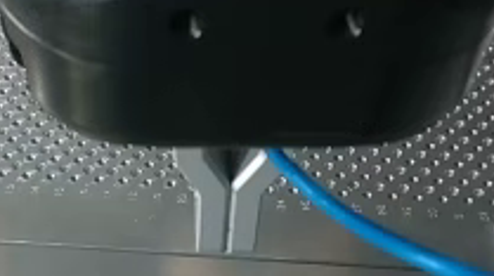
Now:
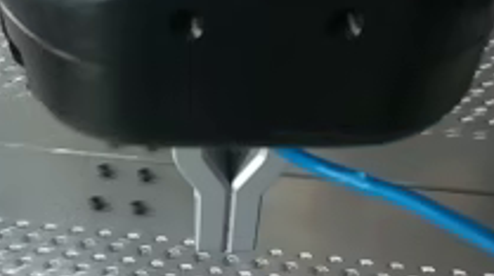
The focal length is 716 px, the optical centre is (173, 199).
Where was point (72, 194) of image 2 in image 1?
out of view
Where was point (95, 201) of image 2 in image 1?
out of view
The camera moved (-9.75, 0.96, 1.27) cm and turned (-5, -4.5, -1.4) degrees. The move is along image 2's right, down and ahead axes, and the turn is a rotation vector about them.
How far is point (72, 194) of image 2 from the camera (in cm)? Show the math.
Same point in image 1: out of view, so can't triangulate
Depth ≈ 52.3 cm
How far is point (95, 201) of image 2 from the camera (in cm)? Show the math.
Same point in image 1: out of view, so can't triangulate
Depth ≈ 51.5 cm
